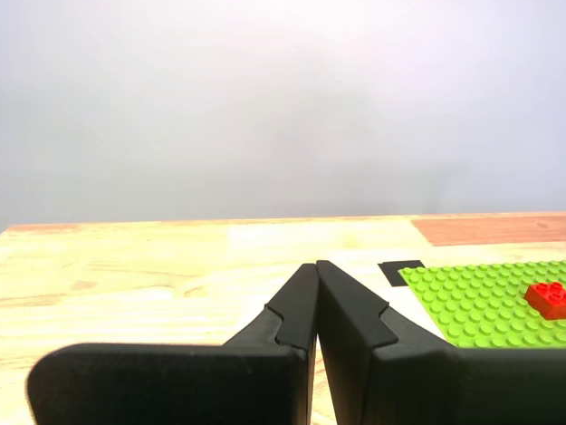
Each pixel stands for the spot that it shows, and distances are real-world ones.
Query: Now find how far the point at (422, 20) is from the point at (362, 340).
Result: 105.1 cm
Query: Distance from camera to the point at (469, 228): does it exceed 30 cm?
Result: Yes
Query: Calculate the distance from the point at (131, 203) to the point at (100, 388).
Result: 106.9 cm
